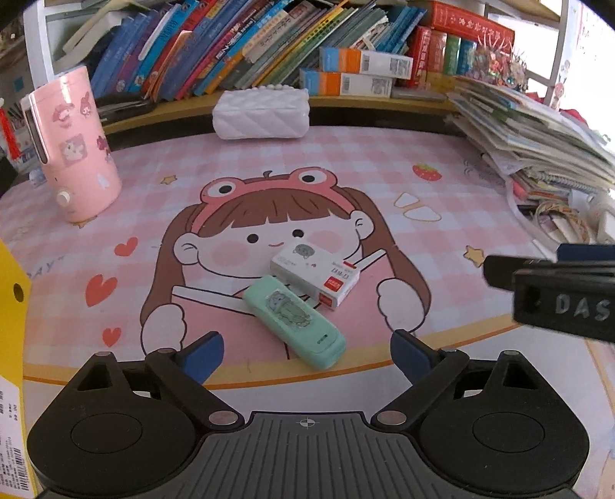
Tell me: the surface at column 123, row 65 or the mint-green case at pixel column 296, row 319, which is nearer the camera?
the mint-green case at pixel column 296, row 319
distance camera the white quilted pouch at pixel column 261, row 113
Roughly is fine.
31cm
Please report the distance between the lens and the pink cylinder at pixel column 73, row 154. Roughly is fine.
20cm
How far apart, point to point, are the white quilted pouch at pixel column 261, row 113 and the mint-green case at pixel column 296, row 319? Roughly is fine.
27cm
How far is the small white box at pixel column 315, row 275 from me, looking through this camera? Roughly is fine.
19cm
